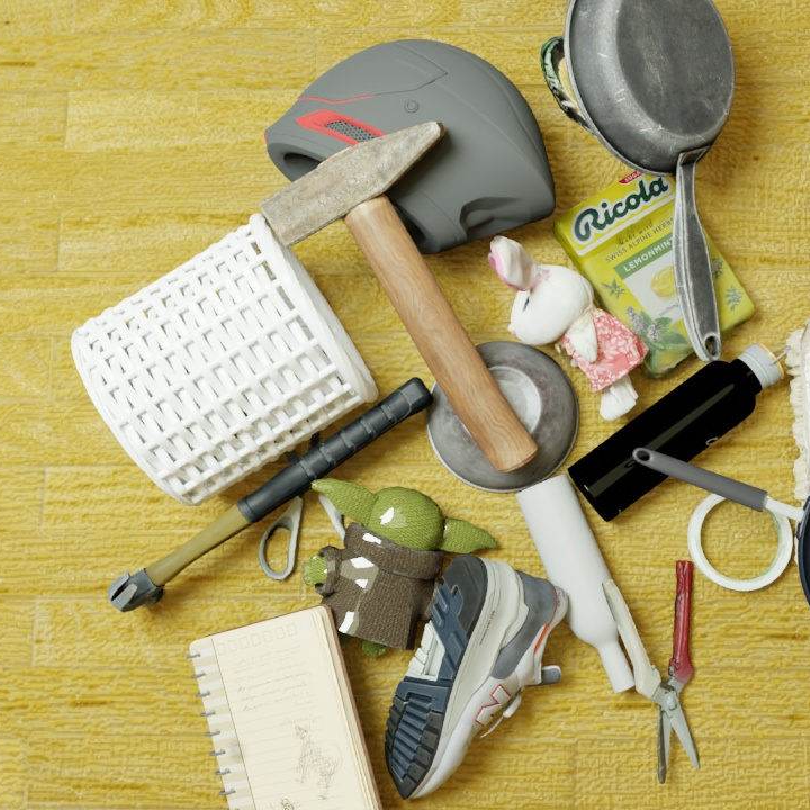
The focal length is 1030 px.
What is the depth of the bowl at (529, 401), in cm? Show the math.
Edges: (504, 340), (504, 493)
Actual size across the view ~ 14.0 cm
Size in the image = 493 - 340 = 153 px
Distance from the camera = focal length * actual size / size in the image = 1030 * 14.0 / 153 = 94.2 cm
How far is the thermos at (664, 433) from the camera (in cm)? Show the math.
Edges: (584, 497), (774, 356)
Actual size across the view ~ 21.5 cm
Size in the image = sqrt((774 - 584)**2 + (497 - 356)**2) = 237 px
Distance from the camera = focal length * actual size / size in the image = 1030 * 21.5 / 237 = 93.4 cm
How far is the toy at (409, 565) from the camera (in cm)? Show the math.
Edges: (311, 485), (434, 587)
Actual size across the view ~ 14.2 cm
Size in the image = sqrt((434 - 311)**2 + (587 - 485)**2) = 160 px
Distance from the camera = focal length * actual size / size in the image = 1030 * 14.2 / 160 = 91.4 cm
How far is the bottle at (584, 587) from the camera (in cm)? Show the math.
Edges: (541, 481), (627, 690)
Actual size across the view ~ 20.3 cm
Size in the image = sqrt((627 - 541)**2 + (690 - 481)**2) = 226 px
Distance from the camera = focal length * actual size / size in the image = 1030 * 20.3 / 226 = 92.5 cm
